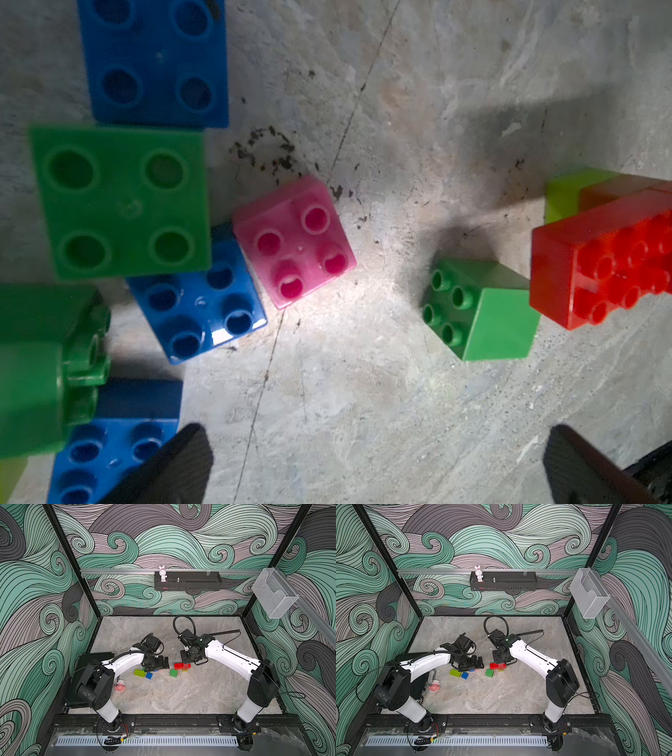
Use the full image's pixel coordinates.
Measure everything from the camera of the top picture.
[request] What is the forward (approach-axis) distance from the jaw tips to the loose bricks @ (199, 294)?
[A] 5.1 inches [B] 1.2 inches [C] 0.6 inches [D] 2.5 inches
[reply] [B]
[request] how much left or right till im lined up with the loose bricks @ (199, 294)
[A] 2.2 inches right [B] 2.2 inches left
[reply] [B]
